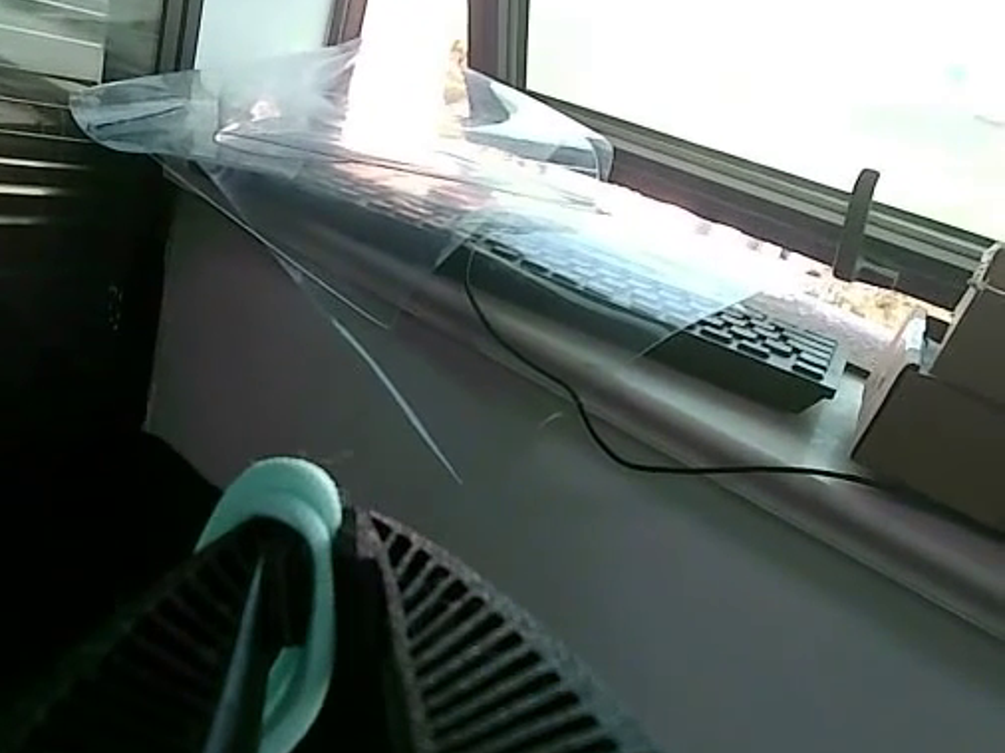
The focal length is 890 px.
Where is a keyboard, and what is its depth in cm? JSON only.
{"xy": [535, 265], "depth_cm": 53.1}
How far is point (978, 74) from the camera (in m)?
0.71
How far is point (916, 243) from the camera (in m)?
0.77
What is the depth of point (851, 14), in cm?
75.6
